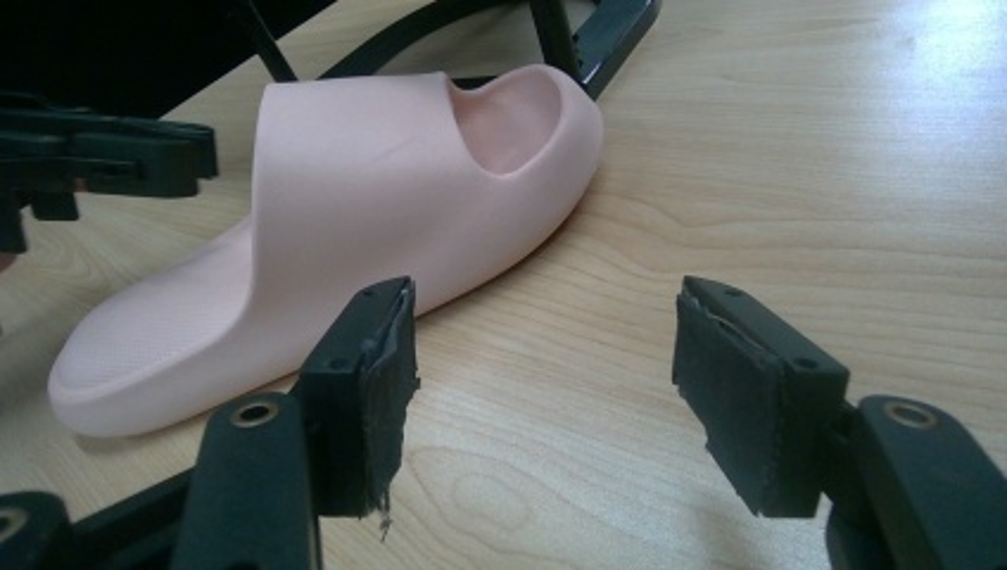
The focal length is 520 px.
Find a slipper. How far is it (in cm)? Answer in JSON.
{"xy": [357, 203], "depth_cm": 17.7}
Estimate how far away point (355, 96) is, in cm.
18.8
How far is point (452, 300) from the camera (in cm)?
20.8
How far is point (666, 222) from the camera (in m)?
0.20
